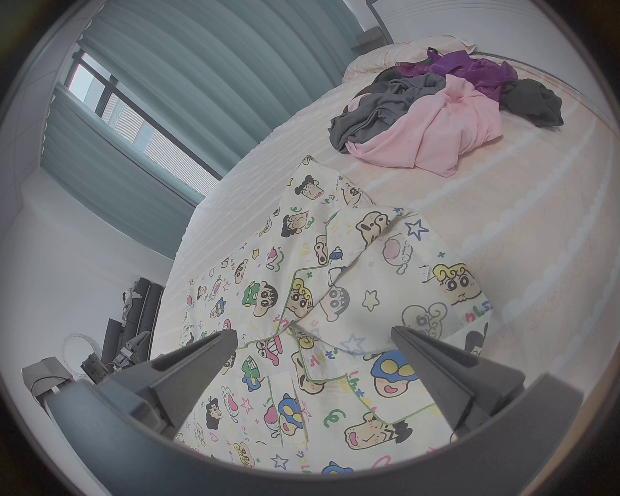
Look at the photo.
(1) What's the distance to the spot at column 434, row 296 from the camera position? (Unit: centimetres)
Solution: 13cm
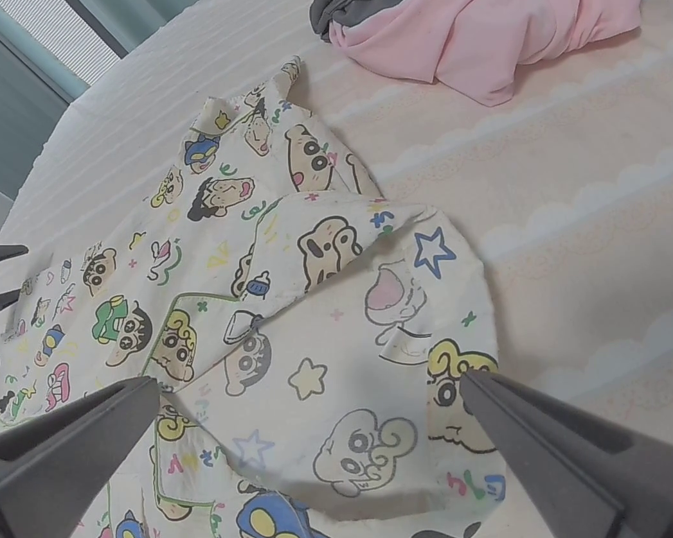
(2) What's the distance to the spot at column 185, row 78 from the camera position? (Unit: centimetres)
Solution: 48cm
